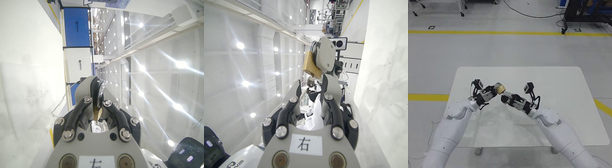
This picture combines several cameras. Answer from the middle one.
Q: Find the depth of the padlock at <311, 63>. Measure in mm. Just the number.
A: 119
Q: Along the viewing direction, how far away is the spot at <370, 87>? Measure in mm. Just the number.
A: 328
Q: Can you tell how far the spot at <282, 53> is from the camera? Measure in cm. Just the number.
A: 438.0
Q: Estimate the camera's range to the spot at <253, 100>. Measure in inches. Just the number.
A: 126.4
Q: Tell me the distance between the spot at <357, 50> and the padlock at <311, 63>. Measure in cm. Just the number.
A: 222.6
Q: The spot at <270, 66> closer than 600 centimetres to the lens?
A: Yes
